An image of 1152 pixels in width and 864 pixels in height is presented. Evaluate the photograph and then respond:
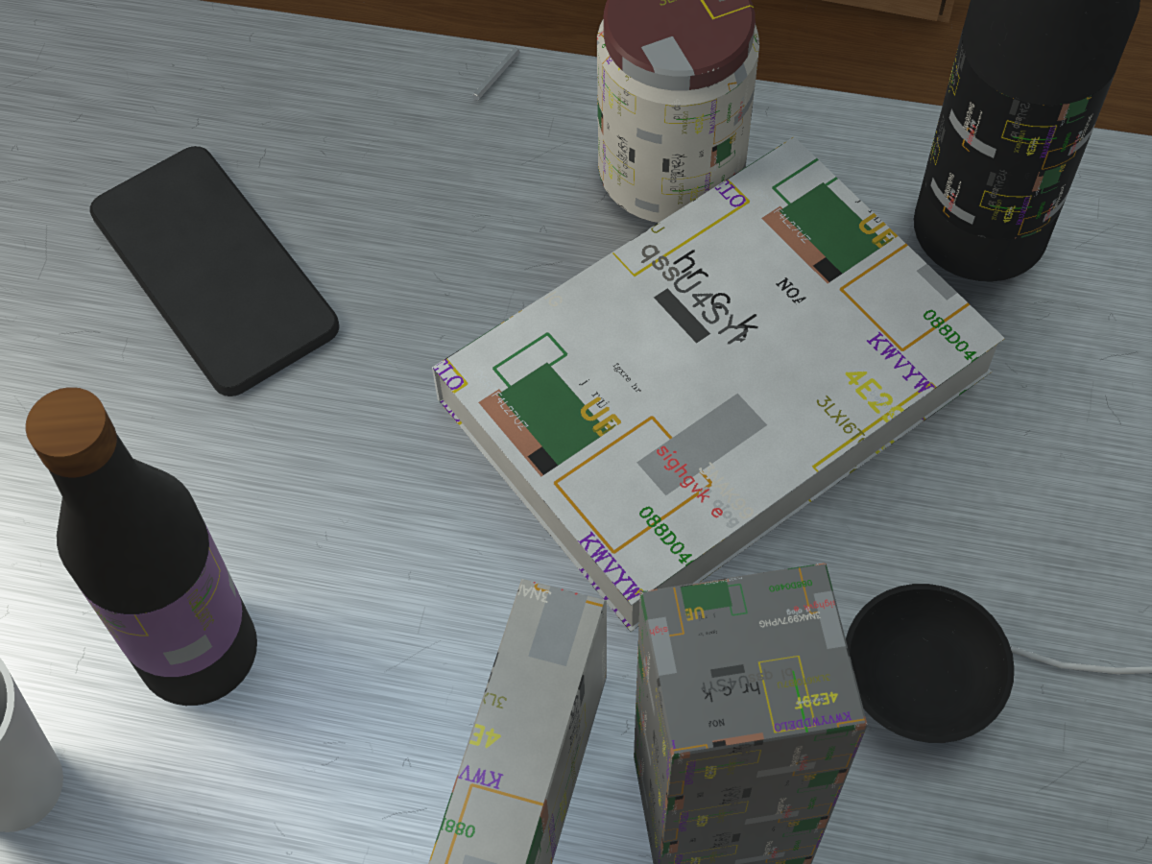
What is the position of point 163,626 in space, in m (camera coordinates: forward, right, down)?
(0.739, -0.180, 0.085)

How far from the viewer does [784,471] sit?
84.1cm

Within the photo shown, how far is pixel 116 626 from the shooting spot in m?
0.741

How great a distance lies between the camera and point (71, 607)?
33.49 inches

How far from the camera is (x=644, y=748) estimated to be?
2.389 ft

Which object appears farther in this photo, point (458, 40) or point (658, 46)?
point (458, 40)

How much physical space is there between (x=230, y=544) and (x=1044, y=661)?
411mm

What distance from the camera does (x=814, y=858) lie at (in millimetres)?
783

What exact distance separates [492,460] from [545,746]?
212 millimetres

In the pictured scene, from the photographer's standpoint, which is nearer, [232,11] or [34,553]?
[34,553]

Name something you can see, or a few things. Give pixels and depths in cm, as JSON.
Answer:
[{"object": "bottle", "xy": [142, 555], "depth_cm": 69.3}]

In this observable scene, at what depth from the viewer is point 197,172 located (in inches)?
38.23

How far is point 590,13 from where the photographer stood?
1.989 m

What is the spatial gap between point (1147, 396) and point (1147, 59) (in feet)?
3.853

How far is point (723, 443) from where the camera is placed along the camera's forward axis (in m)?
0.850

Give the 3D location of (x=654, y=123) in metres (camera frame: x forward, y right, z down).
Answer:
(0.876, 0.041, -0.160)

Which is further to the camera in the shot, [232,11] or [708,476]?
[232,11]

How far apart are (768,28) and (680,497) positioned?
1.256 m
